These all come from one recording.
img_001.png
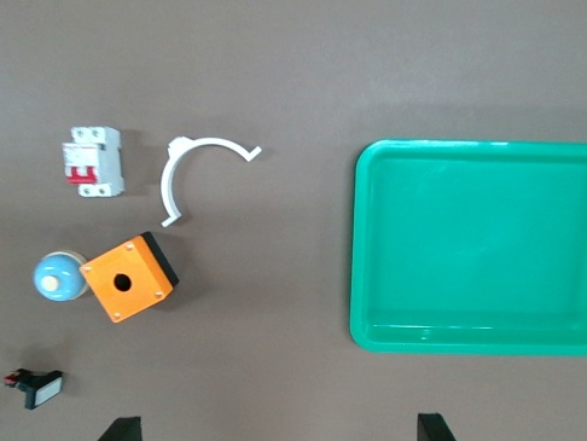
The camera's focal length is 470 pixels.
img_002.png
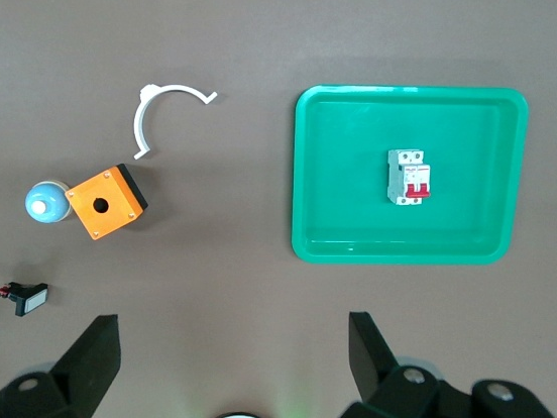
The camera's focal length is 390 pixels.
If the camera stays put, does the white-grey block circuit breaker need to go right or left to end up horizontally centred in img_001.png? right
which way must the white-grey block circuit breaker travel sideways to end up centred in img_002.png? left
